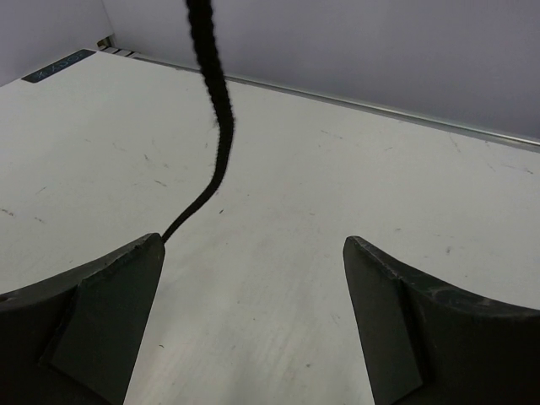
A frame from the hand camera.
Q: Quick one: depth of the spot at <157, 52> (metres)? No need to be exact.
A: About 0.54 metres
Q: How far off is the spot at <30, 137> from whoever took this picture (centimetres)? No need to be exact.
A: About 36 centimetres
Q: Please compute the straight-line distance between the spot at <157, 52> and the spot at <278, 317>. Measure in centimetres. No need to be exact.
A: About 49 centimetres
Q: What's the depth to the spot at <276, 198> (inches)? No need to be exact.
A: About 11 inches
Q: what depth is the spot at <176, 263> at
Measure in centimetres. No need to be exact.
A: About 24 centimetres
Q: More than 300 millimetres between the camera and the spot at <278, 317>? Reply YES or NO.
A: NO
